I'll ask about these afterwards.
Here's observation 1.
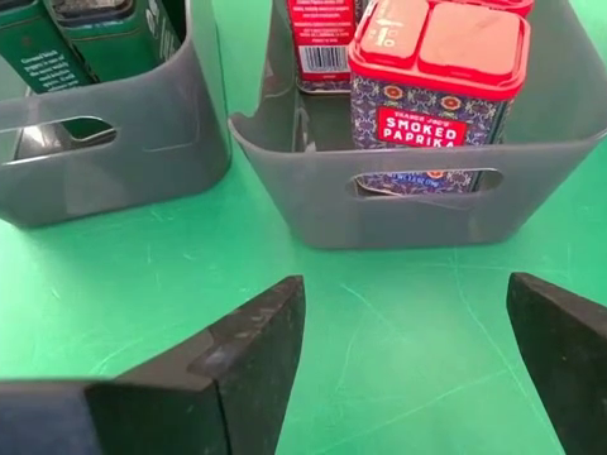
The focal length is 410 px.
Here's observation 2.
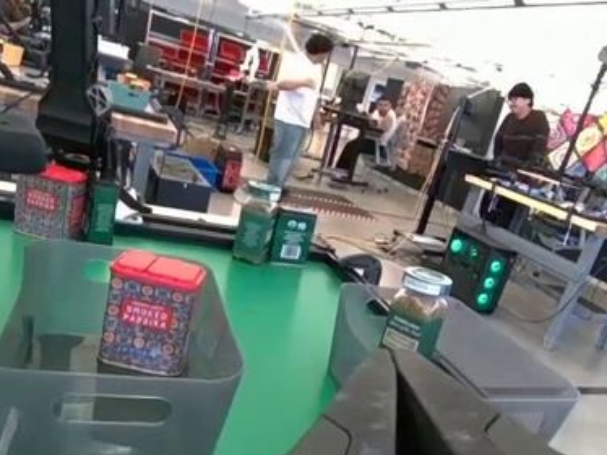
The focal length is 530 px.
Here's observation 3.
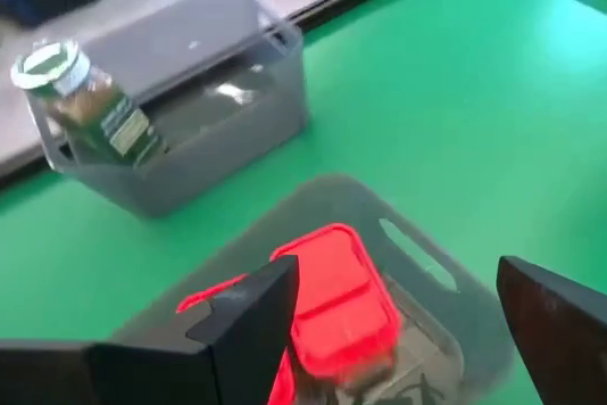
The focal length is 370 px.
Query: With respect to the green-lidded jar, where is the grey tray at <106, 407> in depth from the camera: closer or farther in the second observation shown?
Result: closer
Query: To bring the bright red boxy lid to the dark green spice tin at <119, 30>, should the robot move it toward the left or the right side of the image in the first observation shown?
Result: left
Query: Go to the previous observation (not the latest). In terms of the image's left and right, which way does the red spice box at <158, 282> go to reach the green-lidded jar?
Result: right
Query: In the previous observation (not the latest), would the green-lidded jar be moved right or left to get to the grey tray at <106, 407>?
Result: left
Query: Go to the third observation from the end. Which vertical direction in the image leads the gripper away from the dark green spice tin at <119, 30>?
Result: down
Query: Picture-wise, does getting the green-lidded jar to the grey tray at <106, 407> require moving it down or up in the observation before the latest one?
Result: down
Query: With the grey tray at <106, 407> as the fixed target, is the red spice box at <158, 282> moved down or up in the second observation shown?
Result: down
